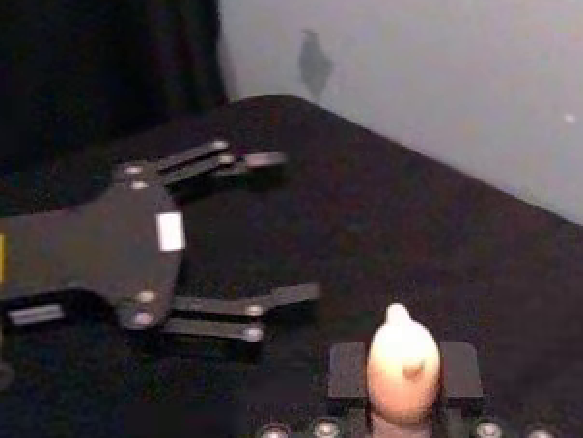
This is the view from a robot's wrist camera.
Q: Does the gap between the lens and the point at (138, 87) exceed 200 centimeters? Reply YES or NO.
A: NO
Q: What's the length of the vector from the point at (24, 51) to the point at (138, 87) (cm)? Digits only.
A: 14.4
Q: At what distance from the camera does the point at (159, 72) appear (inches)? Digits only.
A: 36.6
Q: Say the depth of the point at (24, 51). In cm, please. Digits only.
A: 88.5
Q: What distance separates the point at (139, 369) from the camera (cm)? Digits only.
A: 46.4
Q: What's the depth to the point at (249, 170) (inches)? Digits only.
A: 13.9
